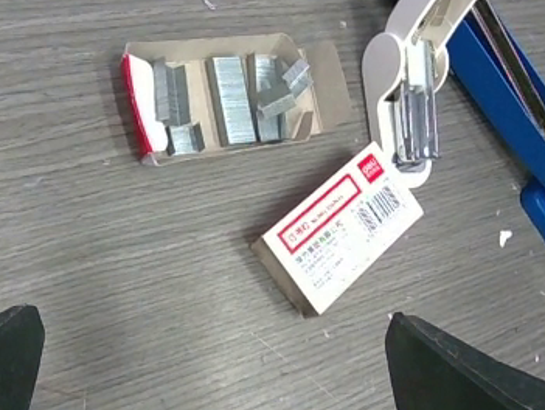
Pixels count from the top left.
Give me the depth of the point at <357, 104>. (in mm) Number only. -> 278
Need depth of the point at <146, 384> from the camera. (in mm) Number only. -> 210
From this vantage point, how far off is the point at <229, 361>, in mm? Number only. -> 227
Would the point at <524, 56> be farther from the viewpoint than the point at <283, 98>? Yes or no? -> Yes
